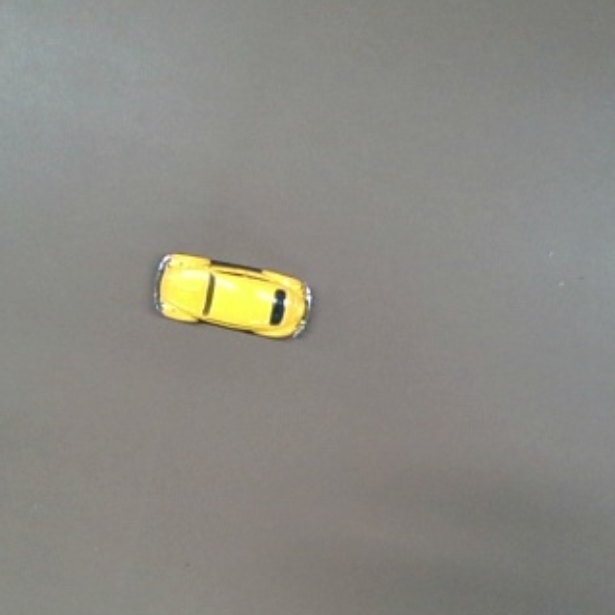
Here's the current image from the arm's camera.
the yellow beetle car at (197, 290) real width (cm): 4.6
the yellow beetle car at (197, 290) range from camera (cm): 52.6
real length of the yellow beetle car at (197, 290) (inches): 4.5
